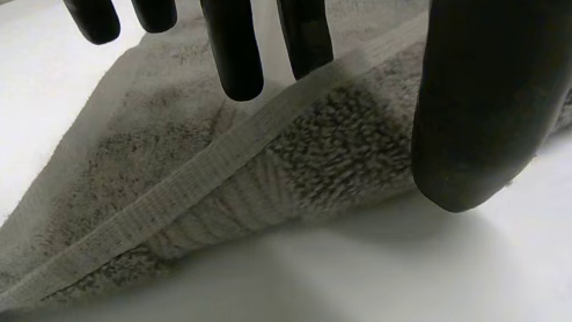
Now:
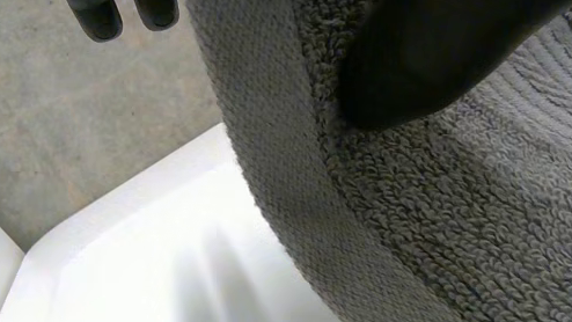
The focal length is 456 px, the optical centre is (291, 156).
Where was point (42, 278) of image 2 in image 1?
out of view
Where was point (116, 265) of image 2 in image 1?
out of view
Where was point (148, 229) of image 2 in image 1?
out of view
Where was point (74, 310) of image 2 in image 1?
out of view
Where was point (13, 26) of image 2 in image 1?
out of view
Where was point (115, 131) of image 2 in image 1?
out of view
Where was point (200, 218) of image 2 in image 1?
out of view
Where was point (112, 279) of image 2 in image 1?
out of view
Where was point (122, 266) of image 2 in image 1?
out of view
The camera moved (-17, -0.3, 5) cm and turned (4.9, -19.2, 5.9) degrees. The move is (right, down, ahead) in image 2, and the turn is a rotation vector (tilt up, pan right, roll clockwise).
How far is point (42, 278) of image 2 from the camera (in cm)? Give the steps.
Same point in image 1: out of view, so can't triangulate
Depth by eye ≈ 44.8 cm
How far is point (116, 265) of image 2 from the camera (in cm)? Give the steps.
Same point in image 1: out of view, so can't triangulate
Depth by eye ≈ 39.9 cm
